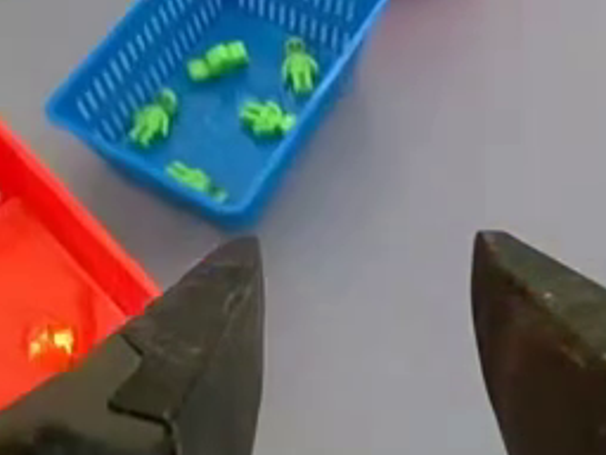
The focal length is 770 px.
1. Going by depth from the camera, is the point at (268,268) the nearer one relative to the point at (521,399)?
no
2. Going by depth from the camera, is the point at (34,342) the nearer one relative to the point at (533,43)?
yes
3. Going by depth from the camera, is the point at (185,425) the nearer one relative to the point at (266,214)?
yes
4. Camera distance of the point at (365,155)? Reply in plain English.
Estimated at 412mm.
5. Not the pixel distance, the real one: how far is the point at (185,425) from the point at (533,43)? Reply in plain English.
Straight line: 425mm.
